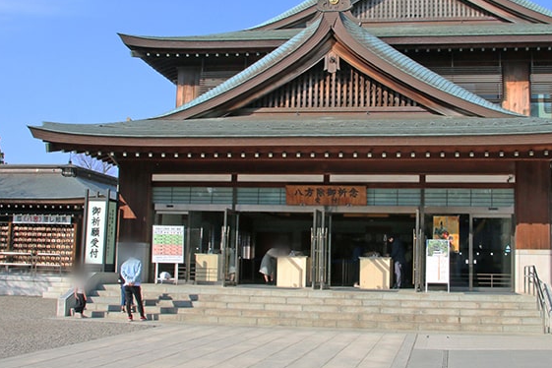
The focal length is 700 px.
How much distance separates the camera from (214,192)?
20.5 m

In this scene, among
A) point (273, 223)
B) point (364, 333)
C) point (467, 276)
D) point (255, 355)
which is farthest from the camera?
point (273, 223)

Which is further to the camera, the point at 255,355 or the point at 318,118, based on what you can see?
the point at 318,118

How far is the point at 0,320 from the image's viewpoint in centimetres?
1686

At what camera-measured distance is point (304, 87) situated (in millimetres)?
20498

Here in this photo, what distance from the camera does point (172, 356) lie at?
11617 mm

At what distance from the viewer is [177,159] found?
67.3 feet

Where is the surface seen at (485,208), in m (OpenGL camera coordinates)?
(5.68, -0.66, -18.49)

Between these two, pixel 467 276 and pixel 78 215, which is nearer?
pixel 467 276

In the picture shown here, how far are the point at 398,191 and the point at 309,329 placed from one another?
198 inches

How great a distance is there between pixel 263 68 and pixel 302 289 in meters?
6.52

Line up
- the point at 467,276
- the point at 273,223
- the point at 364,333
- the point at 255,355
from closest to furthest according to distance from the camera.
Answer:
the point at 255,355 → the point at 364,333 → the point at 467,276 → the point at 273,223

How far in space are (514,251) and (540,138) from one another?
3427 mm

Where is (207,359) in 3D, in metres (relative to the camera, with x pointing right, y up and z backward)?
(-1.09, -2.81, -11.37)

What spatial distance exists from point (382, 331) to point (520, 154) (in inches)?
238

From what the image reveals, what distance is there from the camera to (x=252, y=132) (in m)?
18.6

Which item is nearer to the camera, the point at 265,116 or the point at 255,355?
the point at 255,355

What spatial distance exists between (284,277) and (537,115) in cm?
1099

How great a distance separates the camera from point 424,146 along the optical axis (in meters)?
17.3

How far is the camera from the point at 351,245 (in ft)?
77.0

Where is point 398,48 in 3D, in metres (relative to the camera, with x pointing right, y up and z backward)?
(4.30, 4.74, -24.00)

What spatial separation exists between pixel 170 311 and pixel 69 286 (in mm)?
8936

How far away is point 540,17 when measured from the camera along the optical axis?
24.6m
